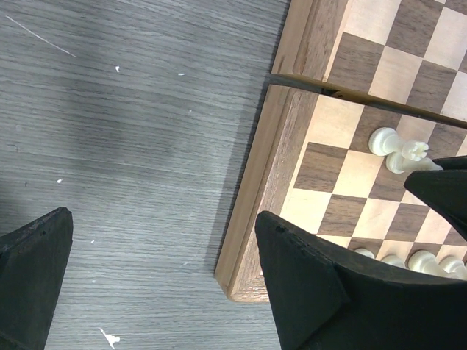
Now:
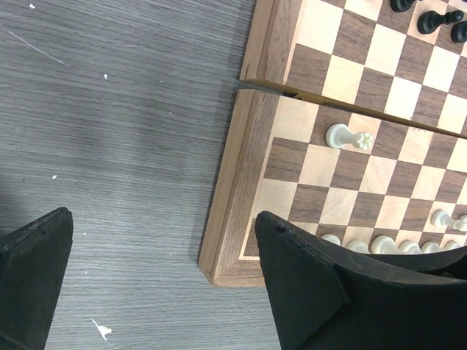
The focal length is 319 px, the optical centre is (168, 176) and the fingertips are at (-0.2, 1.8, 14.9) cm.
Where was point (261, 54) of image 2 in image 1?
[300, 45]
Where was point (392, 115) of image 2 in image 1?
[449, 116]
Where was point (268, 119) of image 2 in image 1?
[303, 121]
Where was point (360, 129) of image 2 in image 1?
[410, 133]
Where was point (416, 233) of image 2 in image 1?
[461, 248]
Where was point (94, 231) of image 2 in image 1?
[102, 239]
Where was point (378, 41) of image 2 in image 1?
[443, 29]
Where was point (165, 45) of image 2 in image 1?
[186, 32]
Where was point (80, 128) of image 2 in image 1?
[88, 127]
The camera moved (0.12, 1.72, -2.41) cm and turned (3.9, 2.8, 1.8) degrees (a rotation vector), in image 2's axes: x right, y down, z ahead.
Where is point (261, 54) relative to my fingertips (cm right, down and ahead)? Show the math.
Same point in image 1: (300, 45)
Lens distortion: small
Without the rotation = (300, 45) rotated by (-3.9, -2.8, -1.8) degrees = (275, 68)
Shift in x = 275 - 261 = 14 px
Pixels from centre = 275 - 168 = 107 px
Depth = (focal length · move right - pixels from centre · move ahead) / shift = (319 · 0.12 - 107 · (-2.41)) / 14 = (38.28 - (-257.87)) / 14 = 296.15 / 14 = 21.2 cm
Right of the camera = (x - centre x) · depth / focal length = (261 - 168) · 21.2 / 319 = 6.2 cm
Down from the camera = (y - centre y) · depth / focal length = (54 - 176) · 21.2 / 319 = -8.1 cm
Offset = (right, down, depth) - fingertips = (6.2, -8.1, 21.2) - (-0.2, 1.8, 14.9) = (6.4, -9.9, 6.3) cm
Between the fingers? no
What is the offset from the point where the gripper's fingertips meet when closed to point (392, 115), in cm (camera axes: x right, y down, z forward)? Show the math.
Same point in image 1: (449, 116)
Lens distortion: small
Without the rotation = (449, 116) rotated by (-3.9, -2.8, -1.8) degrees = (418, 132)
Shift in x = 418 - 392 = 26 px
Pixels from centre = 418 - 168 = 250 px
Depth = (focal length · move right - pixels from centre · move ahead) / shift = (319 · 0.12 - 250 · (-2.41)) / 26 = (38.28 - (-602.5)) / 26 = 640.78 / 26 = 24.6 cm
Right of the camera ≈ 17.5 cm
Down from the camera ≈ -4.8 cm
Offset = (right, down, depth) - fingertips = (17.5, -4.8, 24.6) - (-0.2, 1.8, 14.9) = (17.7, -6.6, 9.7) cm
Between the fingers? no
